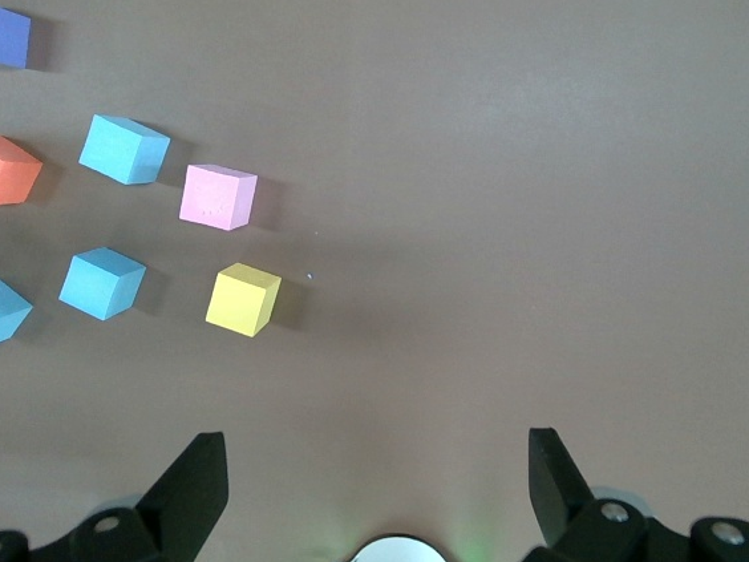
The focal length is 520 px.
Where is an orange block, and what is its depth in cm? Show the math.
Location: (12, 170)
Edge pixels: (13, 144), (13, 202)
Size in the image = 202 - 144 = 58 px
True size ≈ 7.1 cm
Distance from the camera = focal length * true size / size in the image = 520 * 7.1 / 58 = 63.7 cm
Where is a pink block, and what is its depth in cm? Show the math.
Location: (218, 195)
Edge pixels: (184, 190), (252, 204)
Size in the image = sqrt((252 - 184)^2 + (204 - 190)^2) = 69 px
True size ≈ 7.7 cm
Distance from the camera = focal length * true size / size in the image = 520 * 7.7 / 69 = 58.0 cm
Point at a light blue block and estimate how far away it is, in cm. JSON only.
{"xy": [126, 150], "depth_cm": 57.0}
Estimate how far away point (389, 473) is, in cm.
69.4
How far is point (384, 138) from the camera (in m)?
0.613
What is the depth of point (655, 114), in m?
0.587
